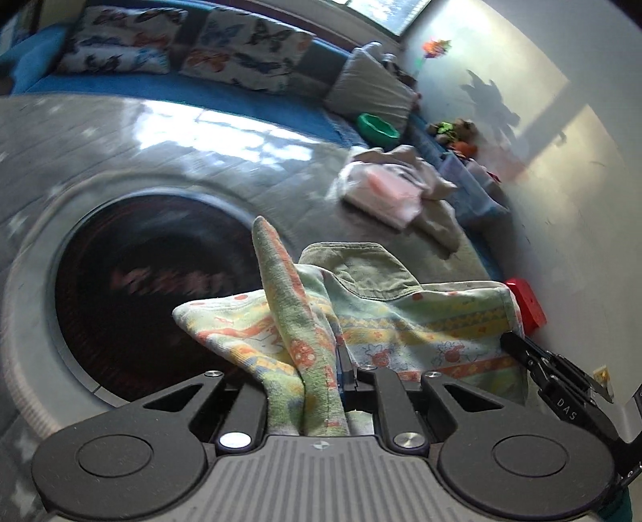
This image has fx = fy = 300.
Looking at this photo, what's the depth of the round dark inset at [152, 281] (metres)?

0.235 metres.

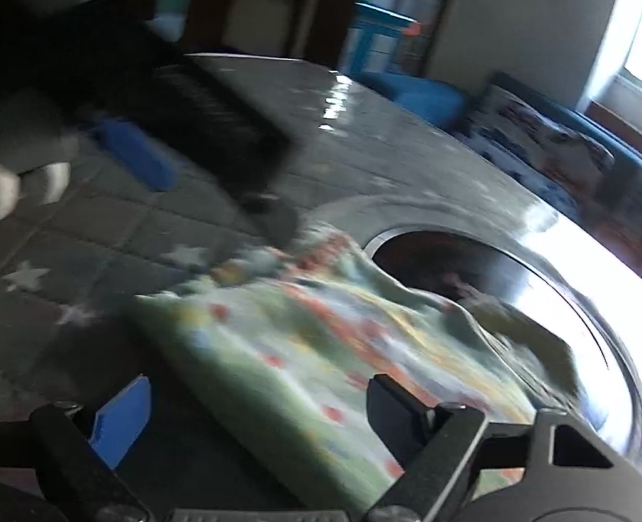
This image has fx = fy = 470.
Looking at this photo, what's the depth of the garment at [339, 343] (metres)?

0.225 metres.

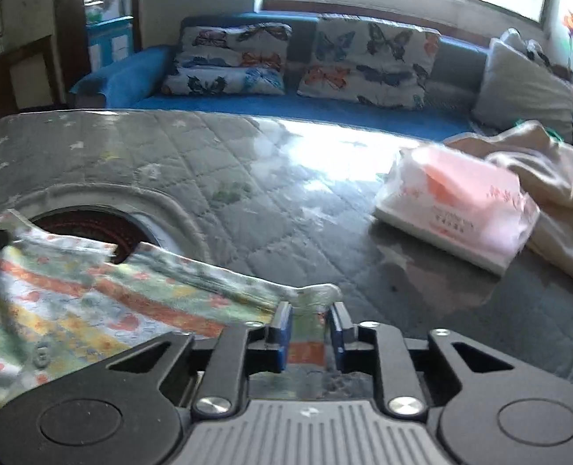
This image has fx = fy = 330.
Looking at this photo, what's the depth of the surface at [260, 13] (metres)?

1.512 metres.

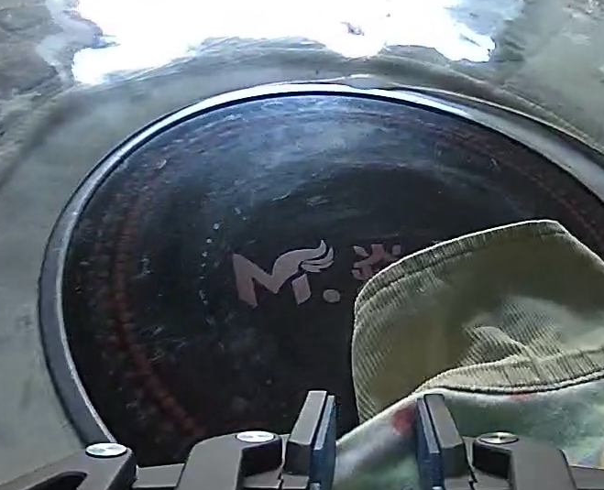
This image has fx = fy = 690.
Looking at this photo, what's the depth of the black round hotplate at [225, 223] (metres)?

0.247 metres.

